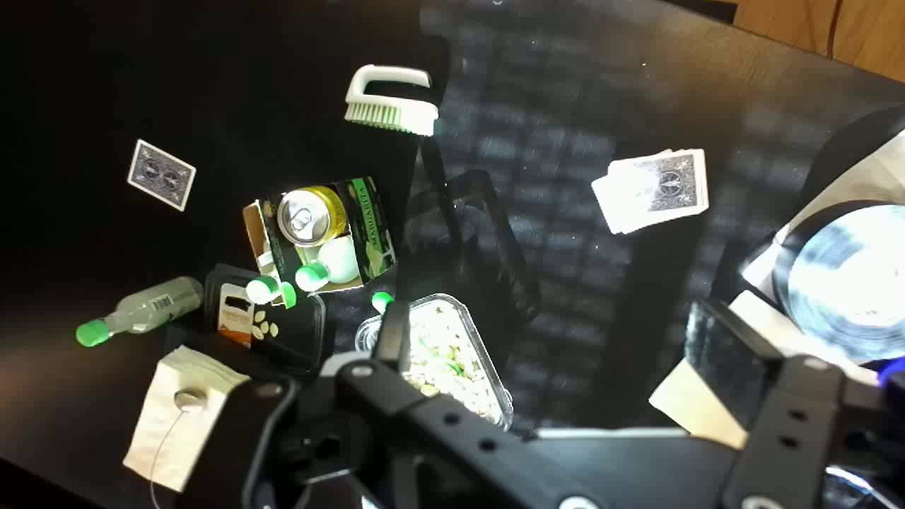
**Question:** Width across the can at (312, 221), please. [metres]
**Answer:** approximately 0.06 m

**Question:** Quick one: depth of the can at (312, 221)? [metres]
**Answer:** approximately 0.50 m

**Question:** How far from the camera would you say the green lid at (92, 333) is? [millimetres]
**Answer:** approximately 559 mm

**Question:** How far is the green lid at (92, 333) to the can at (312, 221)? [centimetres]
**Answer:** approximately 29 cm

